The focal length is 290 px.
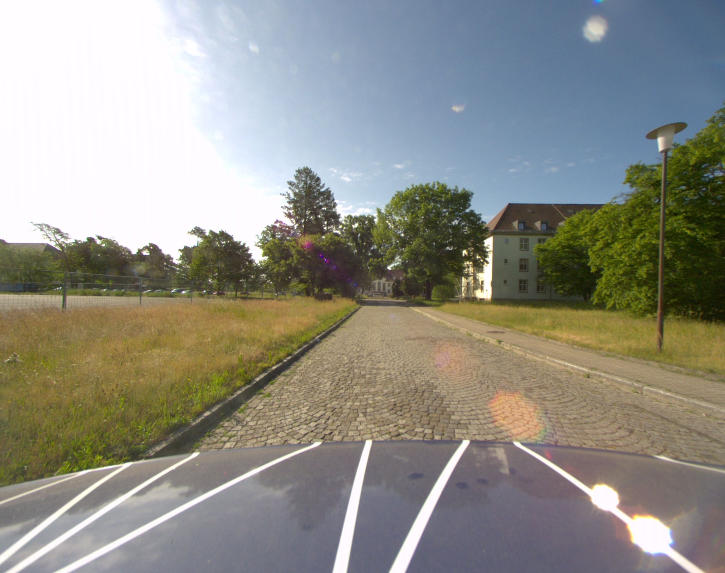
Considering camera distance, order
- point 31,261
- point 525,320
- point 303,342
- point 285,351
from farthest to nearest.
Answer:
1. point 31,261
2. point 525,320
3. point 303,342
4. point 285,351

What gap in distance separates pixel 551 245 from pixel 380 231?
2340 cm

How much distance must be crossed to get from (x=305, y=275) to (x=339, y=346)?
150 feet

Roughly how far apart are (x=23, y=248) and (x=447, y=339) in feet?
311

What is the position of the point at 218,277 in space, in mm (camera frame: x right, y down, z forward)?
(-23704, -1456, 48338)

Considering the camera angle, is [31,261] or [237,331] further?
[31,261]

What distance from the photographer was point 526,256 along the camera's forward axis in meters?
47.4

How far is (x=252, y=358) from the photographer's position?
622 centimetres

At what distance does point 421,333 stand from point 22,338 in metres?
11.0

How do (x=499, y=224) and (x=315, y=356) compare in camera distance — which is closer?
(x=315, y=356)

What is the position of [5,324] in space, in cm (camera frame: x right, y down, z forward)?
(-757, 81, 630)

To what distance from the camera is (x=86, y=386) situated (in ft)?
12.0

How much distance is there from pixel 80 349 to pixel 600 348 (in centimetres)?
1255

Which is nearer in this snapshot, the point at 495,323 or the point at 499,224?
the point at 495,323

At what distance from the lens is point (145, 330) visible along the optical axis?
7660 millimetres

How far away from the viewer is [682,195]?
13837 millimetres

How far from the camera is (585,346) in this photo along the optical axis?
8.29m

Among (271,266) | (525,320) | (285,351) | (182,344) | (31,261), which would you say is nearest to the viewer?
(182,344)

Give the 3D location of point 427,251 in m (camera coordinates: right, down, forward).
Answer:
(8.71, -4.73, 38.68)

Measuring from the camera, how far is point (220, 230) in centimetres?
4974

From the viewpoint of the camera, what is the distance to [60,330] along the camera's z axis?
20.9 feet

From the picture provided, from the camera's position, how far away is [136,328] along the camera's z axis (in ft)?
24.8

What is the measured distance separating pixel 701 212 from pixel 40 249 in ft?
347
